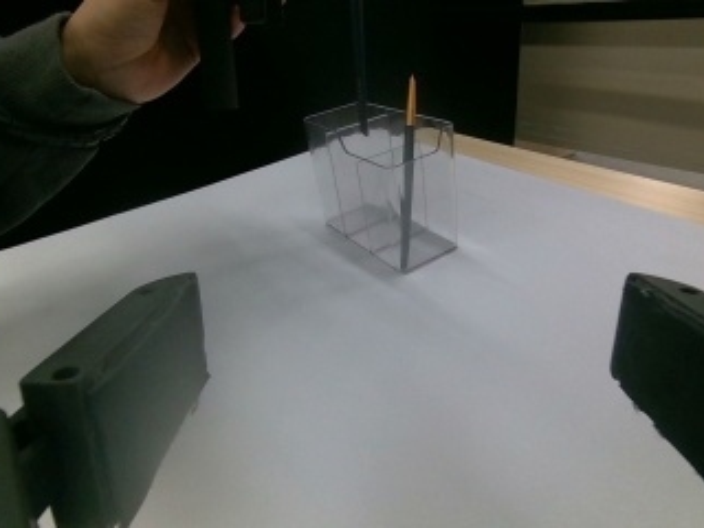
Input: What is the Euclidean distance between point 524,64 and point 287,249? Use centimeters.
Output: 147.7 cm.
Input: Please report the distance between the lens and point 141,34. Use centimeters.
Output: 29.9 cm.
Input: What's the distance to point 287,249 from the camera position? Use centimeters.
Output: 42.3 cm.
